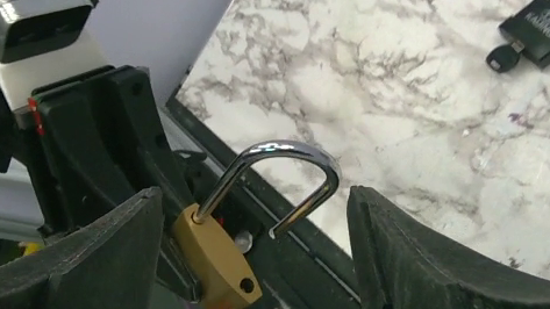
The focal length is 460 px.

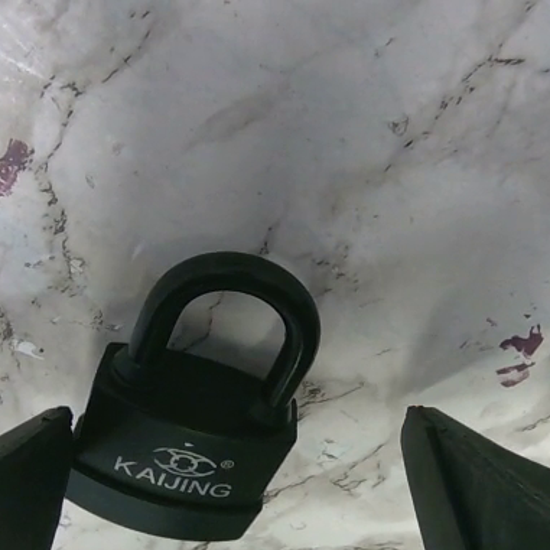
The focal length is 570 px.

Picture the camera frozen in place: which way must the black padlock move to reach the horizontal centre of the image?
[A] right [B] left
A
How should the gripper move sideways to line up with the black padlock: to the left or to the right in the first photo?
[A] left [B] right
B
